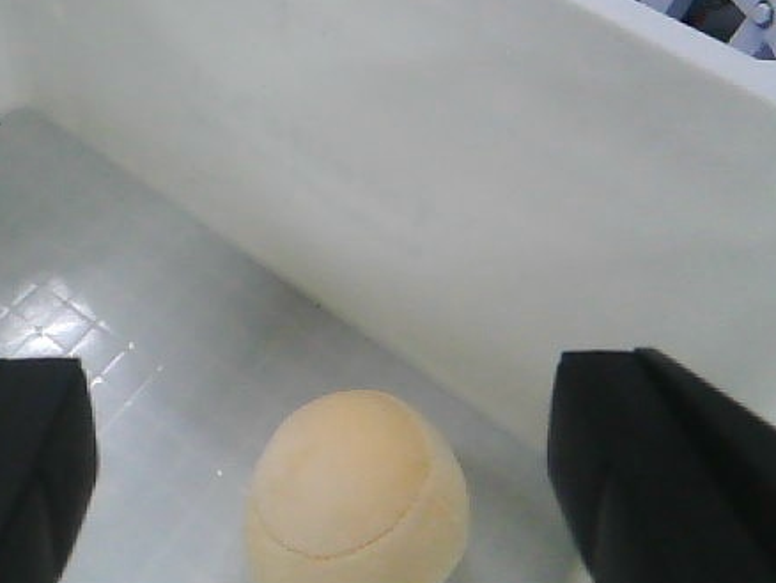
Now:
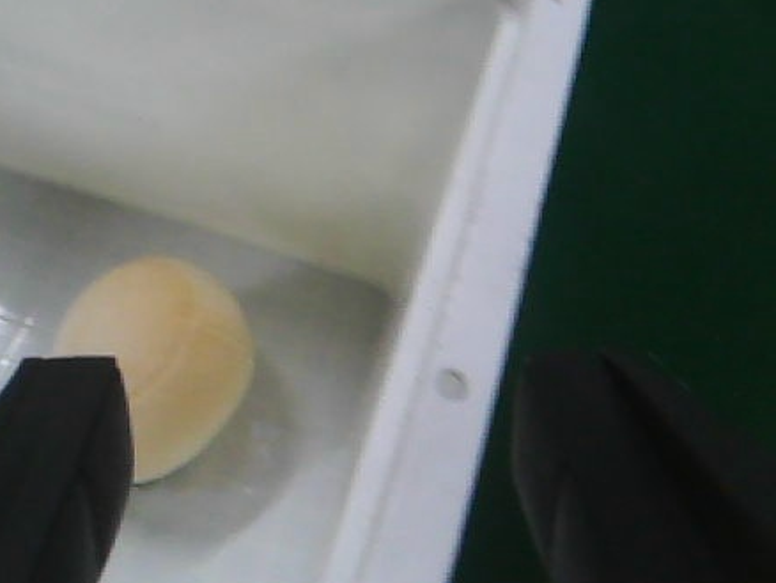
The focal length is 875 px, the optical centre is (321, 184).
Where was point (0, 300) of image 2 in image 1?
[174, 413]
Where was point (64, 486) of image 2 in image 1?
on the gripper
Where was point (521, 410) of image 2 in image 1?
on the gripper
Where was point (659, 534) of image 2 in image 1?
on the gripper
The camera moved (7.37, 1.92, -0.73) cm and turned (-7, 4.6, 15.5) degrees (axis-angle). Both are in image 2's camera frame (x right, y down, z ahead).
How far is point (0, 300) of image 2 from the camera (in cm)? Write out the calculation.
In image 1: (174, 413)
Lens distortion: small
Corrected for the turn = (174, 413) rotated by (7, -4.6, -15.5) degrees = (158, 345)
Parallax in x = 158 - 0 = 158 px
Pixels from centre = 158 - 321 = -163 px
Depth = (focal length · move right - pixels from centre · move ahead) / parallax = (875 · 7.37 - (-163) · (-0.73)) / 158 = (6448.75 - 118.99) / 158 = 6329.76 / 158 = 40.1 cm
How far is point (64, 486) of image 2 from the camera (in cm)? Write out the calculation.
In image 1: it moves with the camera, so can't triangulate
Estimated depth ≈ 8.6 cm
